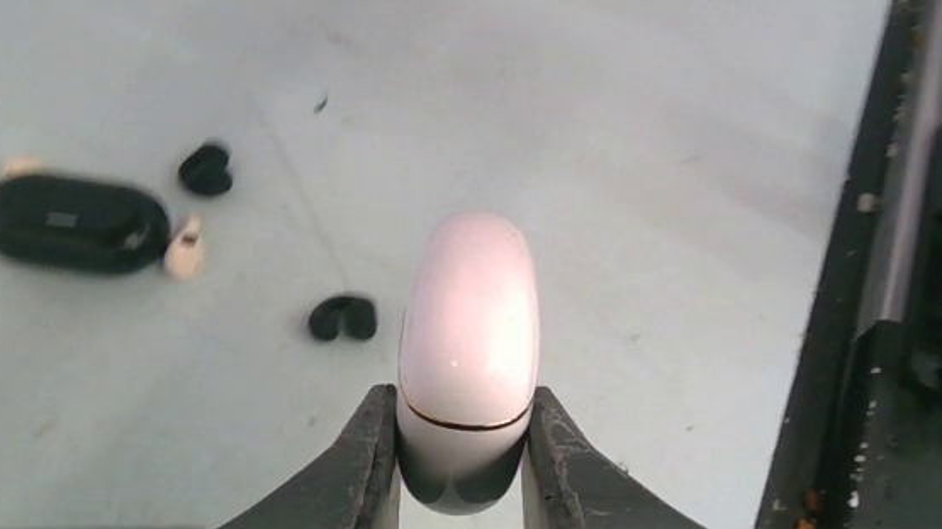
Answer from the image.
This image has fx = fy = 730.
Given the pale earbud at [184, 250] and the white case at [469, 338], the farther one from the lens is the pale earbud.
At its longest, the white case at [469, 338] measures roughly 5.3 cm.
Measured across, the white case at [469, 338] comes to 2.2 cm.
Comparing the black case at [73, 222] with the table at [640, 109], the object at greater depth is the table.
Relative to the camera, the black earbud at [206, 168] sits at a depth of 30.3 cm.
